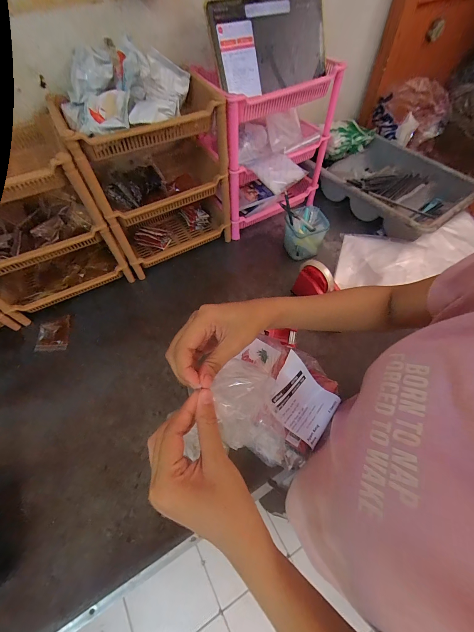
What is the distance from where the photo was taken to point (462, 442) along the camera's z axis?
0.560 ft

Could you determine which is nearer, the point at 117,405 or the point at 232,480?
the point at 232,480

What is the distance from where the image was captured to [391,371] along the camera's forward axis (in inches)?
9.80

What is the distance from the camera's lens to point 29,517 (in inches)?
17.52

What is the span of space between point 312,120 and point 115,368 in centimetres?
86.1

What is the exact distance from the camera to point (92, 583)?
41.2 centimetres

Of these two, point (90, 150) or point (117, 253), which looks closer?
point (90, 150)

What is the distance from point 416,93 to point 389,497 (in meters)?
1.12

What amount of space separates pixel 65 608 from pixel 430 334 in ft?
2.07

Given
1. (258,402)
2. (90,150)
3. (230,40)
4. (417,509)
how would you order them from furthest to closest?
1. (230,40)
2. (90,150)
3. (258,402)
4. (417,509)

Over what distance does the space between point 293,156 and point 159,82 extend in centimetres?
33.3

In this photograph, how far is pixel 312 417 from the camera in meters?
0.36

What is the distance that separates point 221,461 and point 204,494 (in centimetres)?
2.4

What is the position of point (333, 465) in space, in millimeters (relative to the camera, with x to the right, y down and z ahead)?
(98, 153, 270)

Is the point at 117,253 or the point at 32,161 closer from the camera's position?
the point at 32,161

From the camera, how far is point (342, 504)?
22.2cm

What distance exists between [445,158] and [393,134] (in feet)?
1.00

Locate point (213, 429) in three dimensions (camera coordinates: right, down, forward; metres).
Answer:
(-0.019, 0.093, 0.215)

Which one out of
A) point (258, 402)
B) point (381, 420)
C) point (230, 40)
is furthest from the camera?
point (230, 40)

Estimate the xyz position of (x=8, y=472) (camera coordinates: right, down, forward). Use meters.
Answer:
(-0.411, 0.282, 0.475)

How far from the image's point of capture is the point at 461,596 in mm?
136

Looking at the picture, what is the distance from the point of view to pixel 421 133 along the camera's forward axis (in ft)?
2.67

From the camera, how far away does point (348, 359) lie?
580 mm
